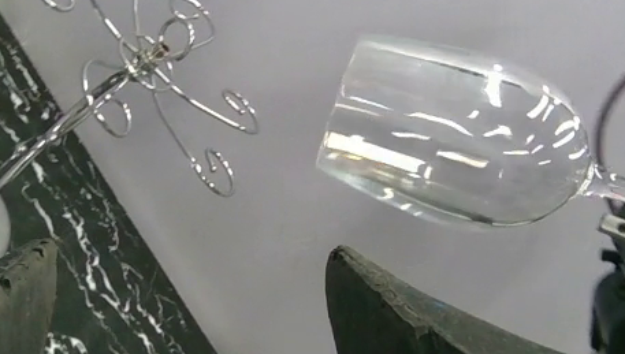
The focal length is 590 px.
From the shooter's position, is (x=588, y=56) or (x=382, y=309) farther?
(x=588, y=56)

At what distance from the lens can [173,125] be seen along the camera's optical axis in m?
0.819

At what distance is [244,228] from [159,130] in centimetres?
18.6

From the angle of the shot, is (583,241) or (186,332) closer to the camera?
(583,241)

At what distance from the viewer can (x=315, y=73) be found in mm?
738

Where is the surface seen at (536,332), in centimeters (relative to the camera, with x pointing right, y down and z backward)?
(26.8, 19.1, -78.2)

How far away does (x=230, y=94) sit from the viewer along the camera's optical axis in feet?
2.558

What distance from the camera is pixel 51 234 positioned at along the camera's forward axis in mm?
702

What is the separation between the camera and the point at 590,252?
0.728 metres

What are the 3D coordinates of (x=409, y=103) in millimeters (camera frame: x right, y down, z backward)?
(34, -27, -229)

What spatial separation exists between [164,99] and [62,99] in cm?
16.2

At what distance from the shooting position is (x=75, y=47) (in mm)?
818

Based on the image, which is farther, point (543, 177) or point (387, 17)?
point (387, 17)

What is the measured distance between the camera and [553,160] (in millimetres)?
232

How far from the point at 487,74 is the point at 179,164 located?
65.4cm

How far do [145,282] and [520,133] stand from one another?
68.5 cm

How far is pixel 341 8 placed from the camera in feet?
2.306

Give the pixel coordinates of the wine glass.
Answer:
[447,131]
